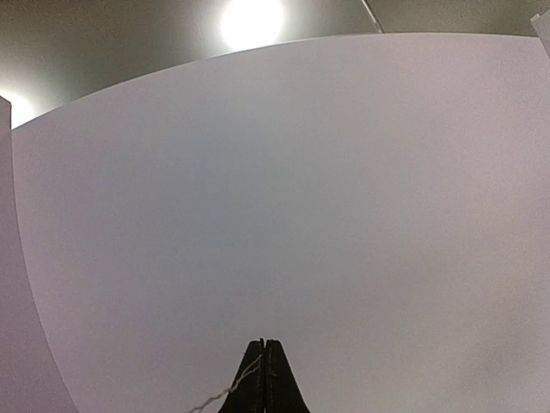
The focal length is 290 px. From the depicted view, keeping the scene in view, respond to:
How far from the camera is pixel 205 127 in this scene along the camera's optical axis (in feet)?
1.173

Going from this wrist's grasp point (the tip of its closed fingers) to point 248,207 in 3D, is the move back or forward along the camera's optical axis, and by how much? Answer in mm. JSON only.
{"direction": "forward", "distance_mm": 257}

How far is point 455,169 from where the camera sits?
0.375m

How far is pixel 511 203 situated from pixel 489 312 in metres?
0.187

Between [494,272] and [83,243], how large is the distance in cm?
61.0

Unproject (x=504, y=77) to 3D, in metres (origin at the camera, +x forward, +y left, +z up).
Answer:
(0.407, -0.465, 0.244)

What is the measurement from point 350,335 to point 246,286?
15.0 cm

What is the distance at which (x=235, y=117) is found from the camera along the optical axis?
14.21 inches

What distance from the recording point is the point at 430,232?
362 millimetres

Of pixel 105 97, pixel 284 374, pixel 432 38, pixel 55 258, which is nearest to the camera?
pixel 284 374

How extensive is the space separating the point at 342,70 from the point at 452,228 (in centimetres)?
27.8

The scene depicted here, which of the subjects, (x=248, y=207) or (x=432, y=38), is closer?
(x=248, y=207)

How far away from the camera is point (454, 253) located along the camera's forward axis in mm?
362

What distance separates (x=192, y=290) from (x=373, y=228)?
23.8 cm

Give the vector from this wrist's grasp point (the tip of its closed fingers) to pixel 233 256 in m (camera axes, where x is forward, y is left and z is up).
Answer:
(0.249, 0.040, -0.013)

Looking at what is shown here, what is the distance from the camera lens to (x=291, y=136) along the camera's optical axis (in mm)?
363

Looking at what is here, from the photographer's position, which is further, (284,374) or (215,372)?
(215,372)

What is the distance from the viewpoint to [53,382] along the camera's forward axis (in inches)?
10.84

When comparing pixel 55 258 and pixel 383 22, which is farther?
pixel 383 22

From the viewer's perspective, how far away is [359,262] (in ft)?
1.154

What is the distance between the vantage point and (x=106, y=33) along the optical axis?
0.463 meters

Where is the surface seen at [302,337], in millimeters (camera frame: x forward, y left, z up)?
(337, -44, -170)

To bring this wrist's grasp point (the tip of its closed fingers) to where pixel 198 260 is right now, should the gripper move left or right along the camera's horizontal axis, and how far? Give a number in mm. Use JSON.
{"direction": "left", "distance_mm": 82}

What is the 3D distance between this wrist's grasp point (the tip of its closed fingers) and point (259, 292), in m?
0.253

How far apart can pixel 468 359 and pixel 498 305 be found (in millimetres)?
101

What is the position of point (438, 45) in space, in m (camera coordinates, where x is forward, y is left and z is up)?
(0.400, -0.300, 0.272)

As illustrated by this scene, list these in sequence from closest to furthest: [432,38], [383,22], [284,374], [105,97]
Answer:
1. [284,374]
2. [105,97]
3. [432,38]
4. [383,22]
